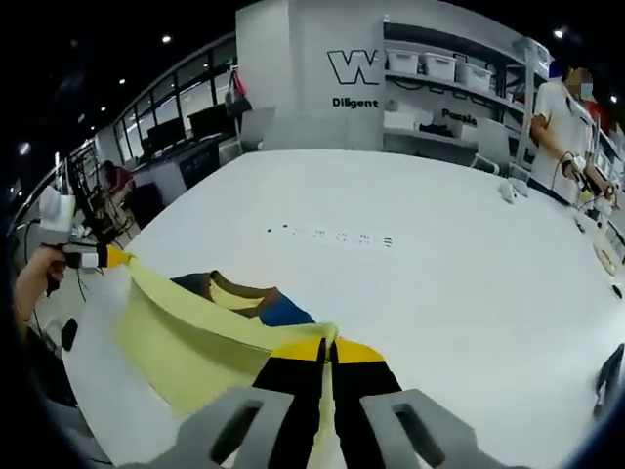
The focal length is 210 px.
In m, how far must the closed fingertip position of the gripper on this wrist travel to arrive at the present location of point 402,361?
0.152

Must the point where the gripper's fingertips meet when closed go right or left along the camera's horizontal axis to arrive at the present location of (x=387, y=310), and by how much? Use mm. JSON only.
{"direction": "right", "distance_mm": 80}

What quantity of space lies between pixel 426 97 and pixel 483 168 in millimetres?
974

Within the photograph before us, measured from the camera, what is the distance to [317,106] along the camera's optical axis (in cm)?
194.7

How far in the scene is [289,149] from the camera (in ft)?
3.410

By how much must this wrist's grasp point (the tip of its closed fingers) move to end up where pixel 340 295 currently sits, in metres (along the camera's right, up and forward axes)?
(0.014, -0.022, 0.180)

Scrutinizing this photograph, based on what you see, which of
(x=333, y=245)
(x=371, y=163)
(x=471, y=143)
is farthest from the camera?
(x=471, y=143)

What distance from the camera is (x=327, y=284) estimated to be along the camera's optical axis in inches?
12.85

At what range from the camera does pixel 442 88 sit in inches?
54.70

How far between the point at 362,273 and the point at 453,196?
41.4 cm

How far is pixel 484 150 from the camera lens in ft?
3.984

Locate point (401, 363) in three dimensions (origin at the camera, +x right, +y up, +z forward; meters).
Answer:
(0.096, -0.147, 0.211)

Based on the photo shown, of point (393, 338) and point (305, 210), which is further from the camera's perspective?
point (305, 210)

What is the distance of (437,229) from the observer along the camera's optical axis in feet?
1.336

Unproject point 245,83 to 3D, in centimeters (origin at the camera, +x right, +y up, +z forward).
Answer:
(-96.0, 197.7, 180.9)

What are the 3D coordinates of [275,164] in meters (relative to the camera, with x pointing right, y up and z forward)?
(-0.227, 0.379, 0.901)

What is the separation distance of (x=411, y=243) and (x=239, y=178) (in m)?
0.768

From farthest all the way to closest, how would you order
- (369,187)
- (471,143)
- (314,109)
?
1. (314,109)
2. (471,143)
3. (369,187)

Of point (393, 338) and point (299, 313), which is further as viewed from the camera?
point (299, 313)

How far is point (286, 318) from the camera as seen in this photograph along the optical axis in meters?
0.276

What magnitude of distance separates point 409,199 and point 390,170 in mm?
238

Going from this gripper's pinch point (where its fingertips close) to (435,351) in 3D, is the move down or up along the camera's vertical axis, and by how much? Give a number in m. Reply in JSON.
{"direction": "down", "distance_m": 0.083}

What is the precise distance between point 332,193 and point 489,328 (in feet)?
1.662

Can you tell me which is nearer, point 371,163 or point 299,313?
point 299,313

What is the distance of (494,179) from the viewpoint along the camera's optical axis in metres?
0.626

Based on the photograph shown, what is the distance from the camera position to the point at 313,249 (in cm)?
39.8

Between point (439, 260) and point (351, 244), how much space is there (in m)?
0.174
